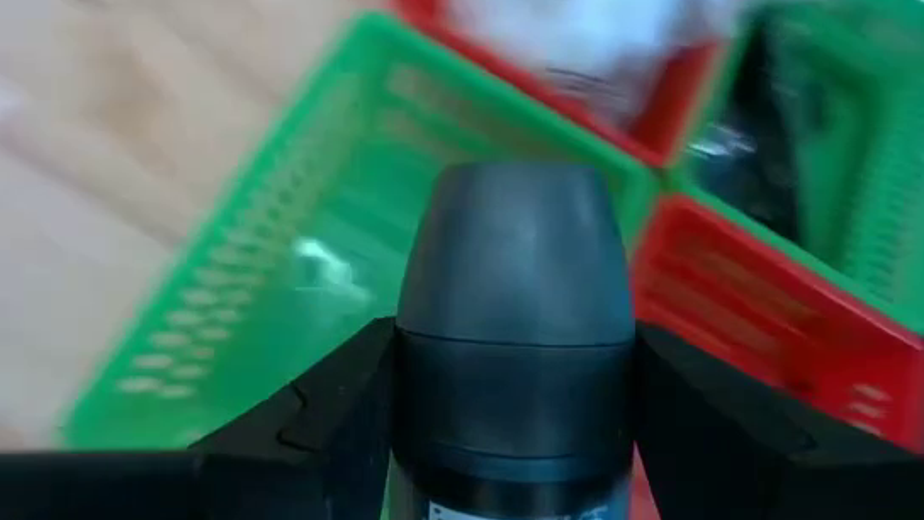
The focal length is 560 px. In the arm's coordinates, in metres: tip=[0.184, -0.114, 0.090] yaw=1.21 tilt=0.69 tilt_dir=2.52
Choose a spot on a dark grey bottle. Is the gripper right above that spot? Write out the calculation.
Dark grey bottle: pixel (508, 328)
Where the gripper would land: (511, 340)
Gap right in the picture ≈ -0.008 m
Gap up in the picture ≈ -0.001 m
Picture right, in the arm's axes = (cos(yaw), sin(yaw)) = (cos(1.21), sin(1.21)) = (0.353, 0.936)
Picture up, in the arm's axes = (-sin(yaw), cos(yaw)) = (-0.936, 0.353)
Move = gap right × picture right + gap up × picture up = -0.008 × (0.353, 0.936) + (-0.001) × (-0.936, 0.353) = (-0.002, -0.008) m
Target = tip + move = (0.184, -0.114) + (-0.002, -0.008) = (0.182, -0.122) m
Distance to move = √((-0.002)² + (-0.008)²) = 0.008 m
Lined up (within 0.02 m)? 0.008 < 0.02, so yes
